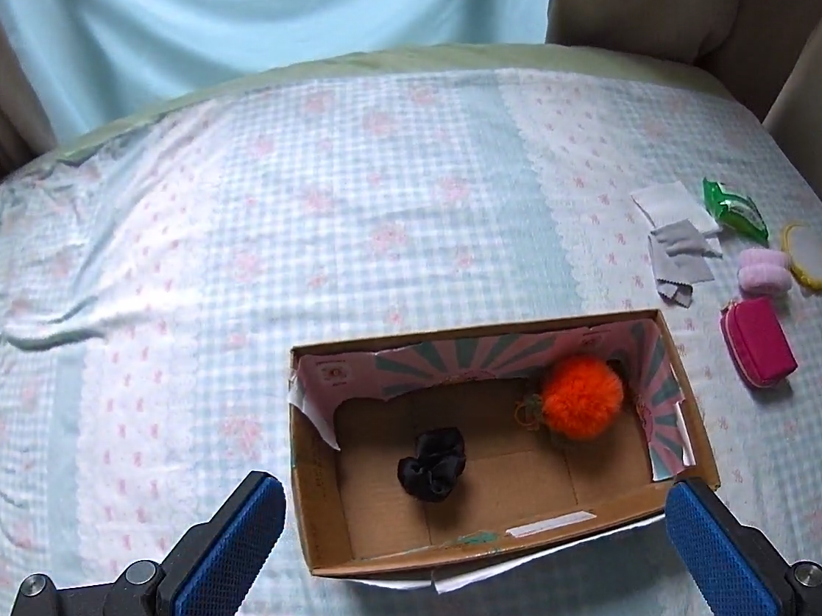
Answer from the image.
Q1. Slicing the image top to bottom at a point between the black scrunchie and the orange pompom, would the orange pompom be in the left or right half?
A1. Right

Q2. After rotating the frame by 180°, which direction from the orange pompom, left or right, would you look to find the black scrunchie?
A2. Right

